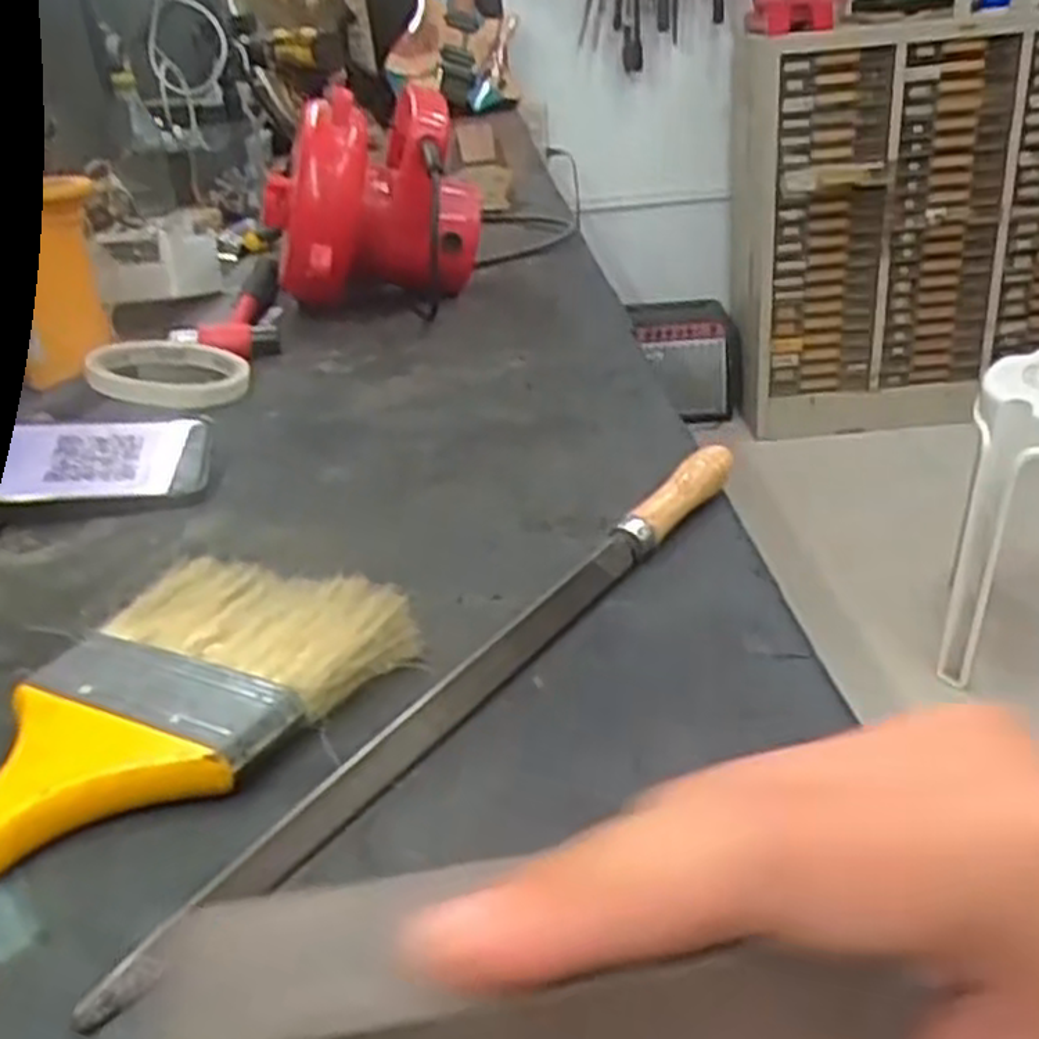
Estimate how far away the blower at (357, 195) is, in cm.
81.7
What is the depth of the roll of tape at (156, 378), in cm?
69.8
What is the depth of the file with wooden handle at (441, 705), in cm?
36.5
